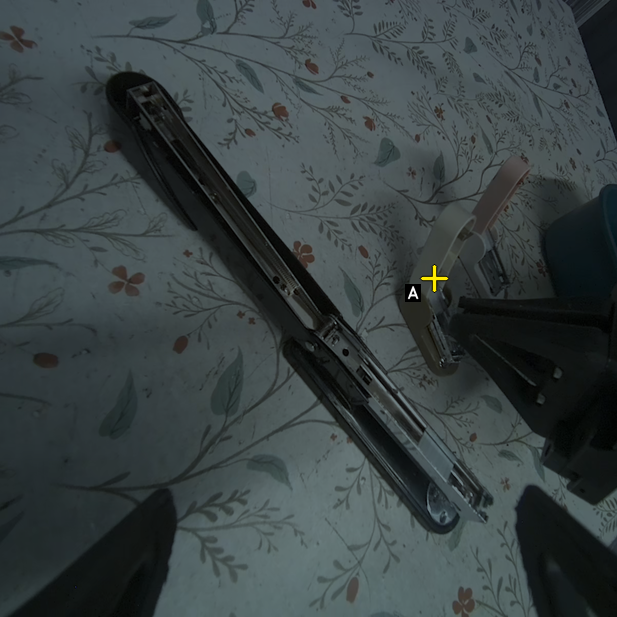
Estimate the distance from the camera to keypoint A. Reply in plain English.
Somewhere near 21.9 cm.
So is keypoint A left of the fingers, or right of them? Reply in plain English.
Easy: right.
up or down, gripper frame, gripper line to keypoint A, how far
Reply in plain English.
A correction of 0.5 cm up.
